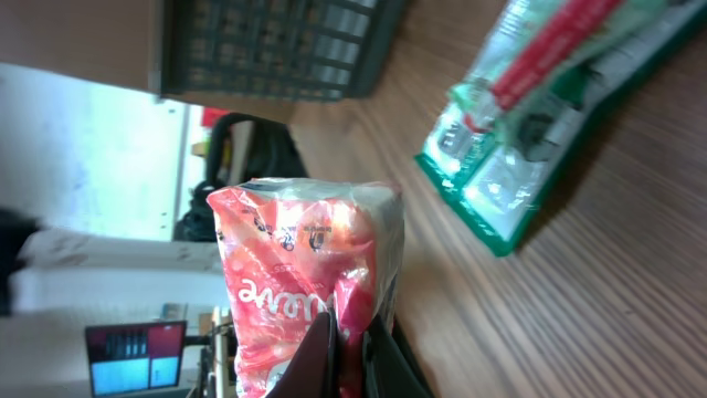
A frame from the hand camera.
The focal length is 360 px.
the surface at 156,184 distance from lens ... 9 ft.
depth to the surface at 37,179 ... 8 ft.
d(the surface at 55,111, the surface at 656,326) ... 10 ft.
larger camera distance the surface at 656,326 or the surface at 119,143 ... The surface at 119,143.
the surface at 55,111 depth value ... 7 ft.
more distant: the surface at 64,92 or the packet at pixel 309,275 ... The surface at 64,92.
